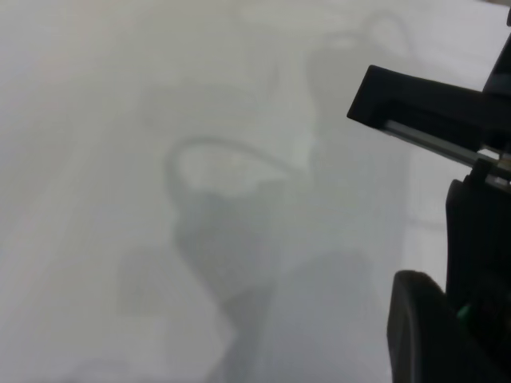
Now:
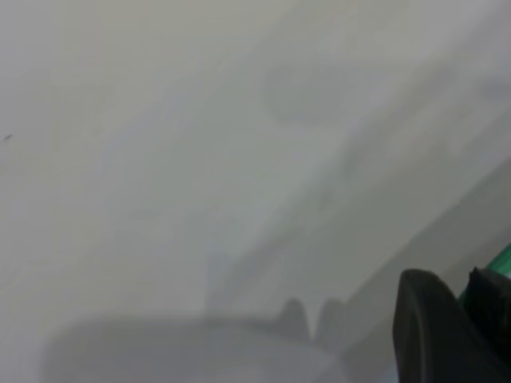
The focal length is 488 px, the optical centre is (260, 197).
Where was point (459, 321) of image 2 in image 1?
on the gripper
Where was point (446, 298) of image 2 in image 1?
on the gripper
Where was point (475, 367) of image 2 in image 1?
on the gripper
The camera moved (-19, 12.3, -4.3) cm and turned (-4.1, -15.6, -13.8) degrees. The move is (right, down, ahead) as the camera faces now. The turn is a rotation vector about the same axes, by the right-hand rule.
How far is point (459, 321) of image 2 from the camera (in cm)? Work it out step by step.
Same point in image 1: it moves with the camera, so can't triangulate
Estimated depth ≈ 9.7 cm
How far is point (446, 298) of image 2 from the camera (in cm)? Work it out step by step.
Same point in image 1: it moves with the camera, so can't triangulate
Estimated depth ≈ 10.8 cm
